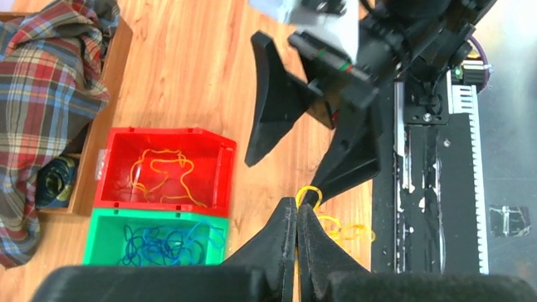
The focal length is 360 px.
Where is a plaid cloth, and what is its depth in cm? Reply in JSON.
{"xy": [24, 93], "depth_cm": 46.4}
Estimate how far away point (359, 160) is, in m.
0.289
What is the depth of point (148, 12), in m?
0.675
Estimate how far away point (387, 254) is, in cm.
53.2
